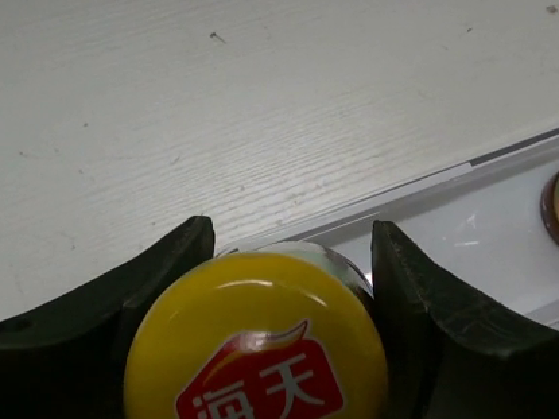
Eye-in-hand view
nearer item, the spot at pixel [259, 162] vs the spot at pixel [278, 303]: The spot at pixel [278, 303]
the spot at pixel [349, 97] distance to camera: 29.9 centimetres
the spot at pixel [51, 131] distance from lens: 29.7 centimetres
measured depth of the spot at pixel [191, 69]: 30.3 centimetres
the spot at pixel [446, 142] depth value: 29.4 centimetres
